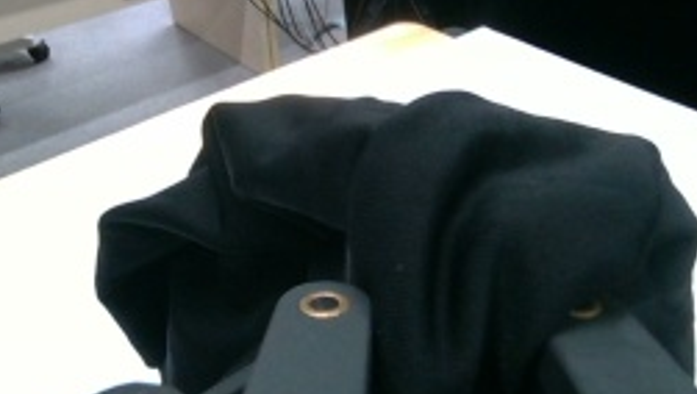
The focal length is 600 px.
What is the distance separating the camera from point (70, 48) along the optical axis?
195.5 centimetres

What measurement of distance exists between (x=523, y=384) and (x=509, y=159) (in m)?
0.031

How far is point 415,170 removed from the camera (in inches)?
3.26

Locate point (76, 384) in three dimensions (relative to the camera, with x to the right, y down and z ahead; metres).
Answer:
(-0.127, 0.088, 0.284)

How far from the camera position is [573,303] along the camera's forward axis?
2.92 inches

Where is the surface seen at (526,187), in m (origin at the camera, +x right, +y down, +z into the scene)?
(0.024, -0.001, 0.081)

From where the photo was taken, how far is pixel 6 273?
341 millimetres

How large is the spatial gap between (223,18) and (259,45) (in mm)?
171

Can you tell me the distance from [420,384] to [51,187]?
403 mm

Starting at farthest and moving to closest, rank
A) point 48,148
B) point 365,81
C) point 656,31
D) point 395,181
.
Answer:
point 48,148, point 656,31, point 365,81, point 395,181

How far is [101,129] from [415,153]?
1633mm

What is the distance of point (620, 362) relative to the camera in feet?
0.216

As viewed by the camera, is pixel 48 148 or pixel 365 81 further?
pixel 48 148

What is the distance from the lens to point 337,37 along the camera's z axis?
184.8 cm

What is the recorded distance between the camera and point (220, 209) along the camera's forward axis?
0.122 meters

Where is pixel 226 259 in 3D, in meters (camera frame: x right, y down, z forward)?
(-0.024, 0.012, 0.121)

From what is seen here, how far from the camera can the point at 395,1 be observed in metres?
1.487

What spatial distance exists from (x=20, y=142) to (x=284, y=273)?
1.637 meters

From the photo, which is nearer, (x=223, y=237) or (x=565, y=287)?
(x=565, y=287)

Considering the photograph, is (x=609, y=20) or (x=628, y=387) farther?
(x=609, y=20)

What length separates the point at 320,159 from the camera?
0.330 feet

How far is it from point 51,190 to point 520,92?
364 millimetres

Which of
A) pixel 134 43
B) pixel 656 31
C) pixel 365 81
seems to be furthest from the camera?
pixel 134 43
